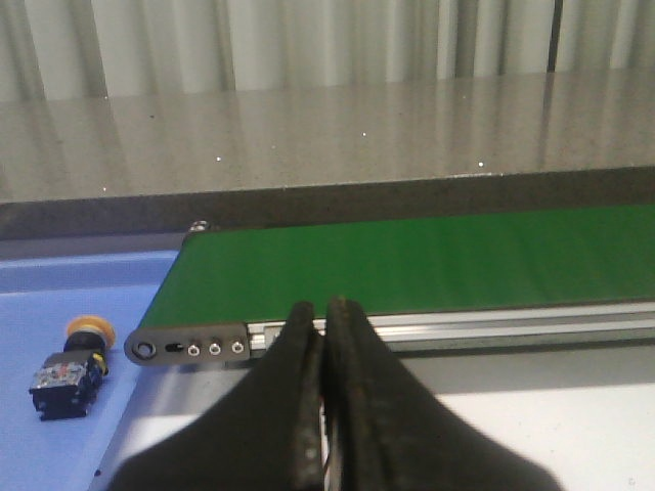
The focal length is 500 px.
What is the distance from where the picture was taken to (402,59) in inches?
42.25

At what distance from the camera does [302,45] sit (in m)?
1.08

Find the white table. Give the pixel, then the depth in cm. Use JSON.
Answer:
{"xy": [531, 431], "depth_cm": 32.9}

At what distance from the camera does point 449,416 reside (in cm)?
6.9

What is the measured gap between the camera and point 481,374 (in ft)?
1.24

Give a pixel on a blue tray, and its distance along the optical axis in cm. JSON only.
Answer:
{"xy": [61, 298], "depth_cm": 51.3}

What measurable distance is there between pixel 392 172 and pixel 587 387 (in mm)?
264

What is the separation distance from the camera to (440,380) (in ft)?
1.24

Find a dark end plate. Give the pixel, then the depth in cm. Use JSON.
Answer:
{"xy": [188, 348], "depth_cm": 33.3}

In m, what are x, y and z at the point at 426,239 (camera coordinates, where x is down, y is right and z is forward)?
(0.015, 0.084, 0.429)

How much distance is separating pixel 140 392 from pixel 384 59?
886mm

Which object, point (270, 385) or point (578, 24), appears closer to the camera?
point (270, 385)

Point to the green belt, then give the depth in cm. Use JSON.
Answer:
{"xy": [409, 260], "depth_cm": 39.9}

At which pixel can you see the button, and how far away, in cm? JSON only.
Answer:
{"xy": [71, 361], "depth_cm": 37.1}

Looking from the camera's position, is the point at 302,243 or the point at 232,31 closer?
the point at 302,243

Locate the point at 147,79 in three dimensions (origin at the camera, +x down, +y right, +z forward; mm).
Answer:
(-310, -390, 1090)

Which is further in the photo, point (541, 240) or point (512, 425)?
point (541, 240)

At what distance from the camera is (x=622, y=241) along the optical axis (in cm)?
40.3

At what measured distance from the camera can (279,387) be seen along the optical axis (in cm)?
7.6

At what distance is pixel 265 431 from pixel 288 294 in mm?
304

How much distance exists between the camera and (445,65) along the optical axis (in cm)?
108.1

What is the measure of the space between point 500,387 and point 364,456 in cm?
33.6
